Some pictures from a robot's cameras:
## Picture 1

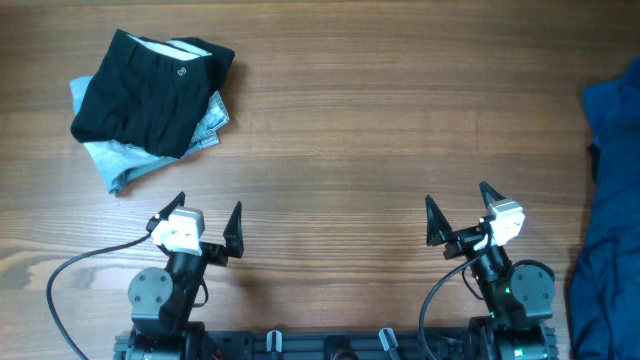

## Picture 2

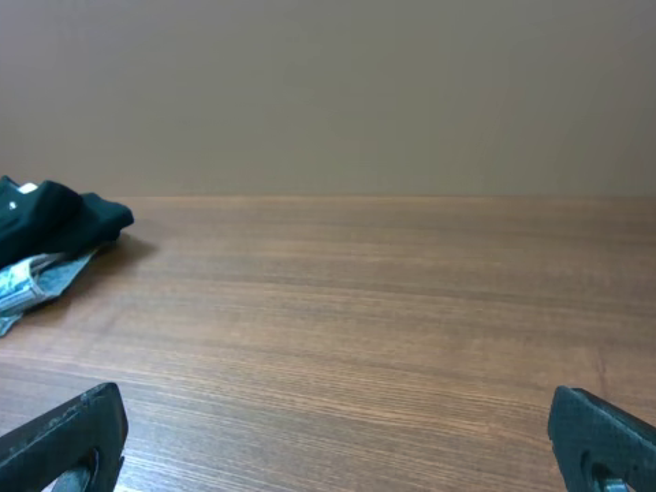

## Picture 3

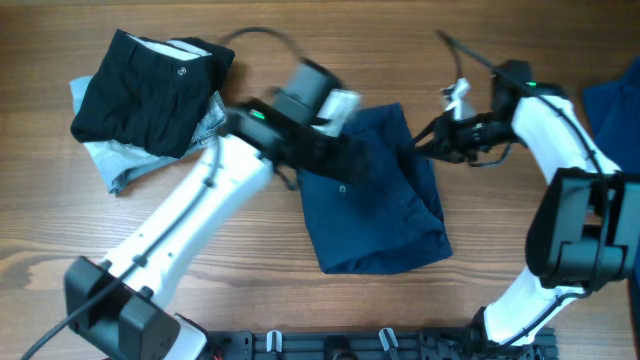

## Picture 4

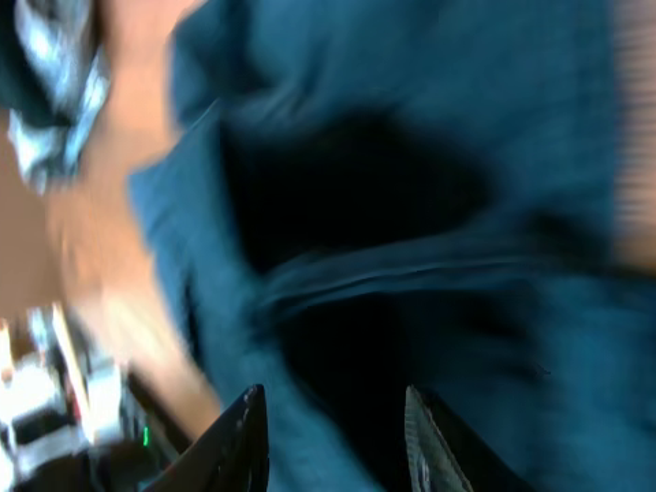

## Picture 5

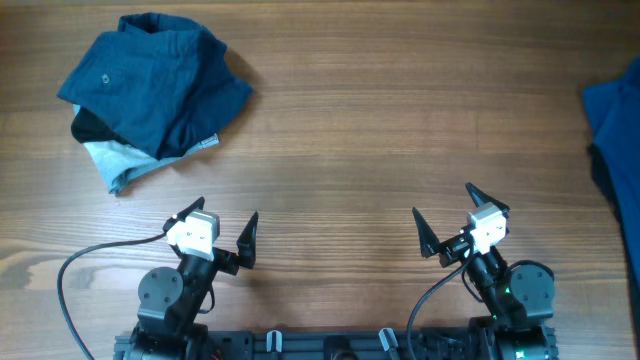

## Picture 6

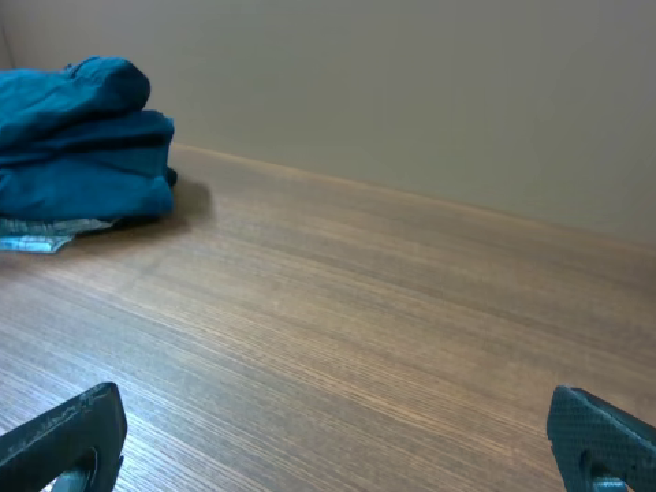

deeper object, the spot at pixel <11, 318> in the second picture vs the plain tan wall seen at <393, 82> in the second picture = The plain tan wall seen at <393, 82> in the second picture.
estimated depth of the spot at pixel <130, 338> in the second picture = 0.427 m.
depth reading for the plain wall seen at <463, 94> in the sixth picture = 0.549 m.
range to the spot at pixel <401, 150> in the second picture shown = 0.595 m.
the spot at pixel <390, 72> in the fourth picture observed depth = 0.165 m.
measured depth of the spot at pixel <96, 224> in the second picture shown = 0.539 m.
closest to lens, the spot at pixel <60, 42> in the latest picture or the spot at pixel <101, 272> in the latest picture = The spot at pixel <101, 272> in the latest picture.
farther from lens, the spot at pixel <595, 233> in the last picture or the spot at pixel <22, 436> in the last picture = The spot at pixel <595, 233> in the last picture.
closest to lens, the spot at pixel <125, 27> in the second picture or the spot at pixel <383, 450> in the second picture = The spot at pixel <383, 450> in the second picture.
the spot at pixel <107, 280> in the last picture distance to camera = 0.435 m.
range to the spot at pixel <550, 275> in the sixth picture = 0.465 m.
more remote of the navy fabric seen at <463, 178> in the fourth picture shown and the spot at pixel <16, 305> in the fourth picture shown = The spot at pixel <16, 305> in the fourth picture shown.
